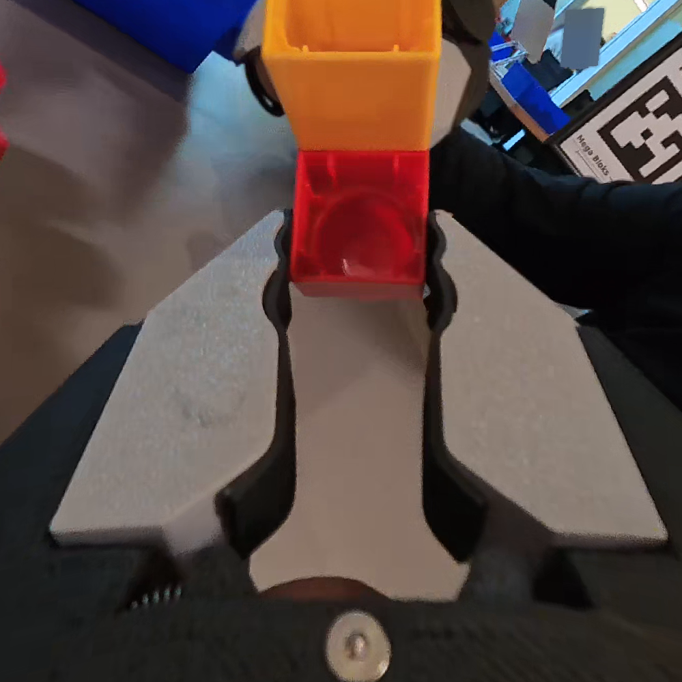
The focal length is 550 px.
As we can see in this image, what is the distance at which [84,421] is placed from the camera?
8.0cm

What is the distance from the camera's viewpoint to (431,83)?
0.315ft

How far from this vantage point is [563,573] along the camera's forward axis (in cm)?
6.6

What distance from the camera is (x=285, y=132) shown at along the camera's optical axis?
15.57 inches

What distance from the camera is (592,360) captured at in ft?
0.284

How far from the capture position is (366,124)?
0.363 feet

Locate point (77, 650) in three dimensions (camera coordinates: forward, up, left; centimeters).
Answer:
(5.5, -2.7, 2.4)

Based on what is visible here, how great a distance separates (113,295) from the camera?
21.1 cm

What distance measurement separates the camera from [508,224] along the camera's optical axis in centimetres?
44.7

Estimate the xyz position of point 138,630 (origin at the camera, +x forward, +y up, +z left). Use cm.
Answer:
(5.6, -2.6, 1.8)

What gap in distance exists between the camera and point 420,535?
257 mm

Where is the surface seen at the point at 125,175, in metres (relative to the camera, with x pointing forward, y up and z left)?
(0.251, 0.080, 0.099)
